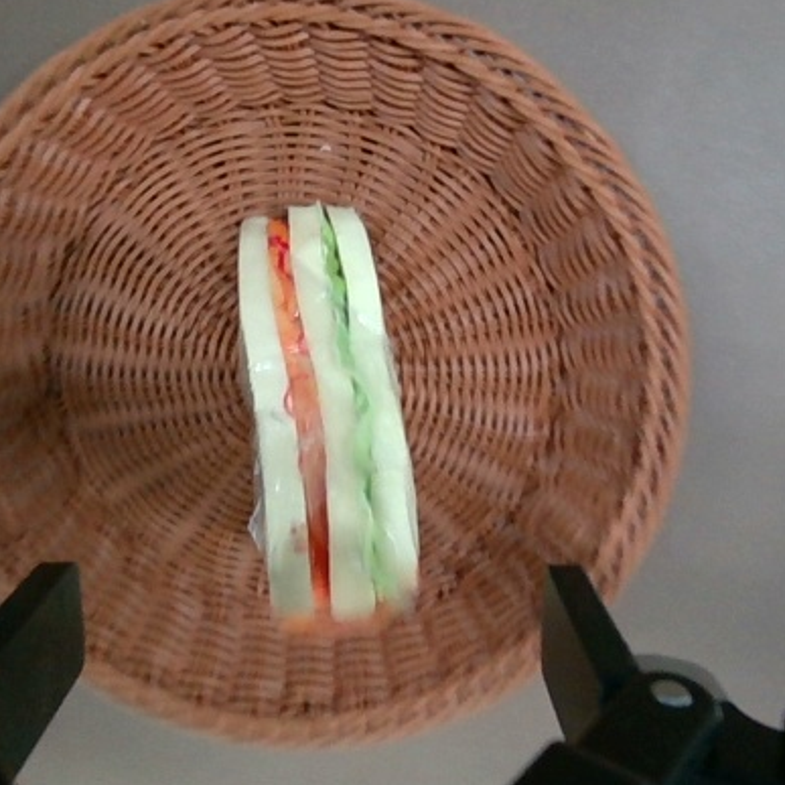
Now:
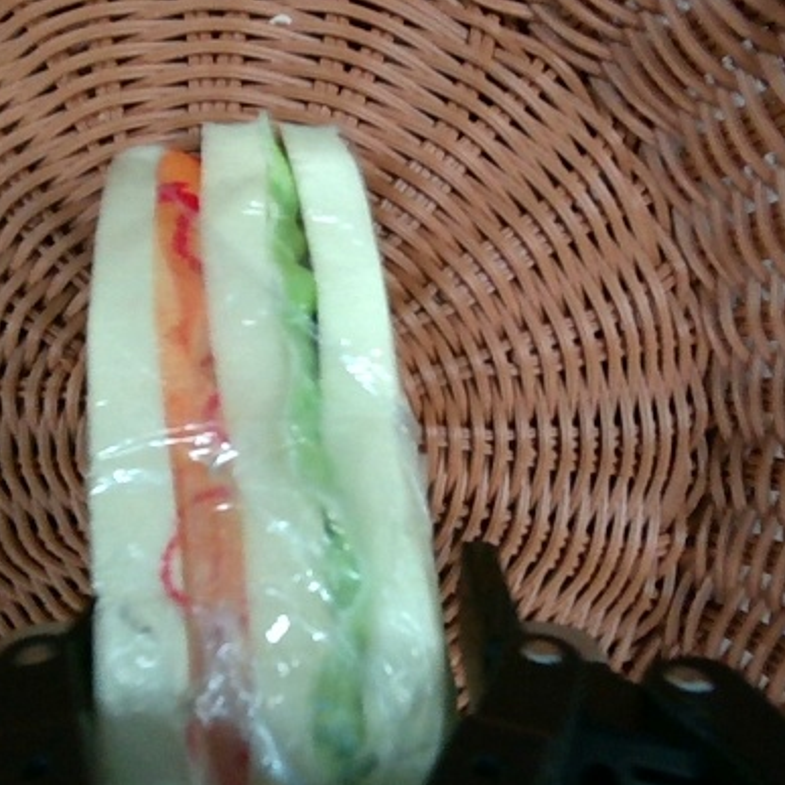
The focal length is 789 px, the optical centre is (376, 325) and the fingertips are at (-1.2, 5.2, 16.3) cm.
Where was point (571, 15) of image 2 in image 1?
[474, 148]
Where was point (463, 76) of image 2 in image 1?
[421, 177]
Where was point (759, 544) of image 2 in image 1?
[583, 429]
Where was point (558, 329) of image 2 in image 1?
[473, 312]
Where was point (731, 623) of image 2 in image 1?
[571, 475]
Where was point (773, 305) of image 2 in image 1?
[585, 301]
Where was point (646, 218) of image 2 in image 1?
[521, 251]
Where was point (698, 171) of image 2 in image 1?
[544, 228]
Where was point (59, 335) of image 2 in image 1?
[206, 315]
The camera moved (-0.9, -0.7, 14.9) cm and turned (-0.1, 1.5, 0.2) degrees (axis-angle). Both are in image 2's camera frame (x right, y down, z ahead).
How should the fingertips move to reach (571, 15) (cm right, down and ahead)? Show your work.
In image 1: (474, 148)
Lens distortion: small
With the camera's turn undone = (474, 148) rotated by (0.1, -1.5, -0.2) degrees = (453, 147)
Parallax in y = 147 - 15 = 132 px
Pixels from centre = 147 - 325 = -178 px
Depth = (focal length × move down - pixels from centre × move ahead) / parallax = (789 × (-0.7) - (-178) × 14.9) / 132 = (-552.3 - (-2652.2)) / 132 = 2099.9 / 132 = 15.9 cm
Right of the camera = (x - centre x) × depth / focal length = (571 - 376) × 15.9 / 789 = 3.9 cm
Down from the camera = (y - centre y) × depth / focal length = (15 - 325) × 15.9 / 789 = -6.2 cm
Offset = (right, down, depth) - fingertips = (3.9, -6.2, 15.9) - (-1.2, 5.2, 16.3) = (5.1, -11.4, -0.4) cm
Would the fingertips close on that exact spot? no
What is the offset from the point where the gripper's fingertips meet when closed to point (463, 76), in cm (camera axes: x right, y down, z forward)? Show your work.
In image 1: (421, 177)
Lens distortion: small
With the camera's turn undone = (421, 177) rotated by (0.1, -1.5, -0.2) degrees = (400, 176)
Parallax in y = 176 - 76 = 100 px
Pixels from centre = 176 - 325 = -149 px
Depth = (focal length × move down - pixels from centre × move ahead) / parallax = (789 × (-0.7) - (-149) × 14.9) / 100 = (-552.3 - (-2220.1)) / 100 = 1667.8 / 100 = 16.7 cm
Right of the camera = (x - centre x) × depth / focal length = (463 - 376) × 16.7 / 789 = 1.8 cm
Down from the camera = (y - centre y) × depth / focal length = (76 - 325) × 16.7 / 789 = -5.3 cm
Offset = (right, down, depth) - fingertips = (1.8, -5.3, 16.7) - (-1.2, 5.2, 16.3) = (3.0, -10.5, 0.4) cm
Would the fingertips close on that exact spot? no
